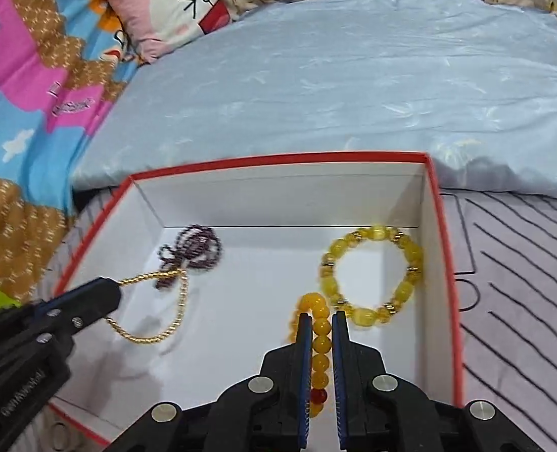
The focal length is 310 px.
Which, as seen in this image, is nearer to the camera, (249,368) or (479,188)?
(249,368)

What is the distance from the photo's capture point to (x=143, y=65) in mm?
679

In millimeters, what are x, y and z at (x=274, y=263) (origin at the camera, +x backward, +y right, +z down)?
(-220, -3, 26)

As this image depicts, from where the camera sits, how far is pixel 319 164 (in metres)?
0.193

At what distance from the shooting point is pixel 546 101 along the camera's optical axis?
9.45 inches

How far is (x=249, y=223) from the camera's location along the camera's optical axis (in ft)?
0.811

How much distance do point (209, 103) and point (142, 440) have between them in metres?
0.371

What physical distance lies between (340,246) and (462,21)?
26.01 inches

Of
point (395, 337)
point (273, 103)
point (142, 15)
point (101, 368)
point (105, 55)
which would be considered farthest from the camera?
point (142, 15)

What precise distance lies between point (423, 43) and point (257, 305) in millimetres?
472

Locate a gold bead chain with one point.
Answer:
(154, 306)

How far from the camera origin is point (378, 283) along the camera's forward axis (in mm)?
188

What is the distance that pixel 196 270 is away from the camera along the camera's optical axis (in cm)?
23.3

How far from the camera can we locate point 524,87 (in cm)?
27.1

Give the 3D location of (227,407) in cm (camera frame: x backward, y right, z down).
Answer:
(-6.4, -1.3, 4.2)

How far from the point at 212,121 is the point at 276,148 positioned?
0.360ft

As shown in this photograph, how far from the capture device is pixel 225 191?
0.749 ft

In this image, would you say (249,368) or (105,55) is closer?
(249,368)
